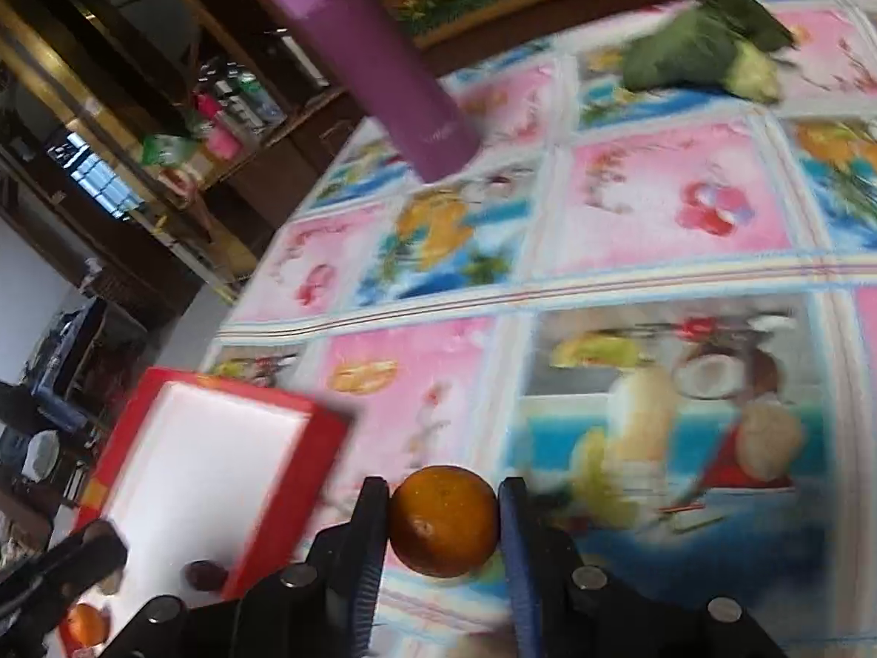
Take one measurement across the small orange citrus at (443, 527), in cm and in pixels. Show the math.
Physical span ~ 3.1 cm
Opposite edges: (443, 465), (443, 578)
Span in the image = 578 - 465 = 113 px
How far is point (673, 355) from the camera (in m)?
0.158
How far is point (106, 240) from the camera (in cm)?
277.6
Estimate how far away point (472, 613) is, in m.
0.147
